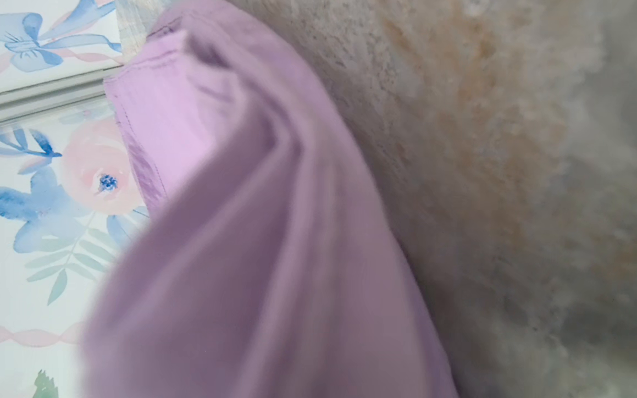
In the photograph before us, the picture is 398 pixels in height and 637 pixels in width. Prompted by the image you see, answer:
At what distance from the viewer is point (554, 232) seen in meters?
0.070

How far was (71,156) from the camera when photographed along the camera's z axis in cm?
64.7

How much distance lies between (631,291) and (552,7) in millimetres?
50

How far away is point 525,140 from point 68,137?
0.719 m

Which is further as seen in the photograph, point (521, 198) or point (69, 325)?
point (69, 325)

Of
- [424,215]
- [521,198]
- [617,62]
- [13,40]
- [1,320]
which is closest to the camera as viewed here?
[617,62]

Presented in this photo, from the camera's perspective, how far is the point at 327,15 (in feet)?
0.366

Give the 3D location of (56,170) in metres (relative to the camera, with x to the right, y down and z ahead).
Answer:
(-0.386, -0.042, 0.637)

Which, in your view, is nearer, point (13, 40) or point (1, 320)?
point (13, 40)

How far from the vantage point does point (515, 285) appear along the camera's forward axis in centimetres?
8.5

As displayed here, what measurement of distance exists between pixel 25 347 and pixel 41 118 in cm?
30.7

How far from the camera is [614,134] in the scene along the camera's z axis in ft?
0.175

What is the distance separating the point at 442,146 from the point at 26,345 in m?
0.685

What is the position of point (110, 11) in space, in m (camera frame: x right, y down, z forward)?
(-0.249, -0.217, 0.501)

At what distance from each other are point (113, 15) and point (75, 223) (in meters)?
0.300

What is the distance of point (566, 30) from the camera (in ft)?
0.177

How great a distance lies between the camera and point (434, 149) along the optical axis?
93 mm

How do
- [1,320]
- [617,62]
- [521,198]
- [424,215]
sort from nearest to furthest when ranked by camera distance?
1. [617,62]
2. [521,198]
3. [424,215]
4. [1,320]

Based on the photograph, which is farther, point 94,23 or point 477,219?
point 94,23

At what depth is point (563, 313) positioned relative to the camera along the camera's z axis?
0.248ft

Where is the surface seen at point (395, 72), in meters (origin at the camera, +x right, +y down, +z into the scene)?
(0.021, -0.031, 0.094)

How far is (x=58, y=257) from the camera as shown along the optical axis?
62.3cm
